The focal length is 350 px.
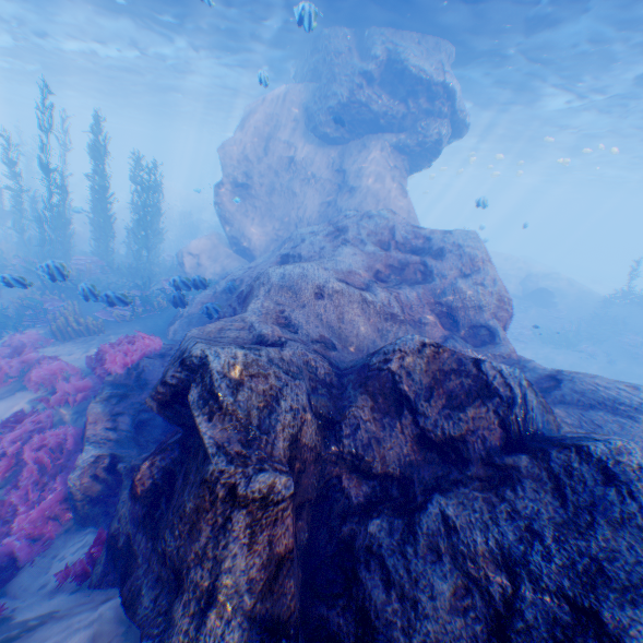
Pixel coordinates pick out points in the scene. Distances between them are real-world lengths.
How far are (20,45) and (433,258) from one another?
102 feet

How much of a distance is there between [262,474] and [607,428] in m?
5.11

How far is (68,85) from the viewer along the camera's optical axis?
32263 mm

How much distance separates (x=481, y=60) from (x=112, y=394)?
20.1 meters

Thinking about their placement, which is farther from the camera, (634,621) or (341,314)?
(341,314)

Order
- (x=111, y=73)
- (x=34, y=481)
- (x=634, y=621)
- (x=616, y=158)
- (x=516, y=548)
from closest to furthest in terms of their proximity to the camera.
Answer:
1. (x=634, y=621)
2. (x=516, y=548)
3. (x=34, y=481)
4. (x=111, y=73)
5. (x=616, y=158)

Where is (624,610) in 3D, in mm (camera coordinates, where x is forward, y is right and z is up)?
(2409, 2011, -1916)

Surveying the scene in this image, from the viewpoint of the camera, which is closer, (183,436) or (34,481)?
(183,436)

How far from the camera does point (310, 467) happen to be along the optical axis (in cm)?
401

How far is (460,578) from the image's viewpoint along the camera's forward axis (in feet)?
9.74

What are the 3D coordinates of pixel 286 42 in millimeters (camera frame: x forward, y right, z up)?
(16776, -1727, 13727)

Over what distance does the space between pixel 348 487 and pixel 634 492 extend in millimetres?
2465

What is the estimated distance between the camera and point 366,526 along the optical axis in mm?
3560

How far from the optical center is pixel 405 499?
3786 mm

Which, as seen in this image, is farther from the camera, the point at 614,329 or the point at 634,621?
the point at 614,329

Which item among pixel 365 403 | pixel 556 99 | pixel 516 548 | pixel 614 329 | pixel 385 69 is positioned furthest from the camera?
pixel 614 329

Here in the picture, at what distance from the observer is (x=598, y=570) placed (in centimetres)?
266

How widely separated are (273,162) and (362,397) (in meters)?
14.9

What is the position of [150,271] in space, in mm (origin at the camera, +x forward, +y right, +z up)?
(16724, -8332, 2452)

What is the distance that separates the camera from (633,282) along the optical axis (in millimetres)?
52935

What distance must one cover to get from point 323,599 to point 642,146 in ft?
125

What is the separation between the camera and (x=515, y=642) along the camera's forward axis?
251cm

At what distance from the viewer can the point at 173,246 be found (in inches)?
1118
